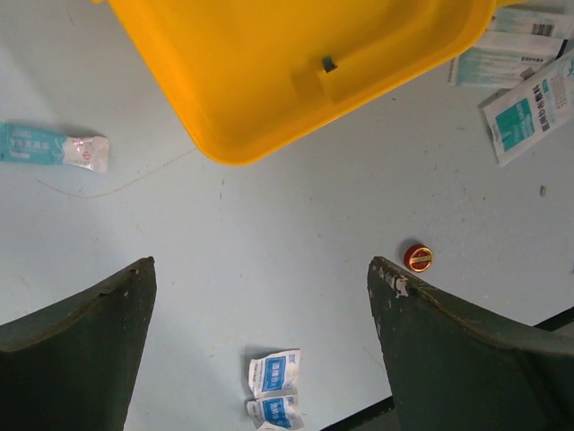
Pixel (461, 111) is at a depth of 0.329m.
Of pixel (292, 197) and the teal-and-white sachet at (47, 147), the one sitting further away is pixel (292, 197).
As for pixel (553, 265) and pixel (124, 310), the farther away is pixel (553, 265).
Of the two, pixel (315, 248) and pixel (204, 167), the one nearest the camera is pixel (204, 167).
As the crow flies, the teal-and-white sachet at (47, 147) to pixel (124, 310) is 0.186m.
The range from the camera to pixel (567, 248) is 0.409m.
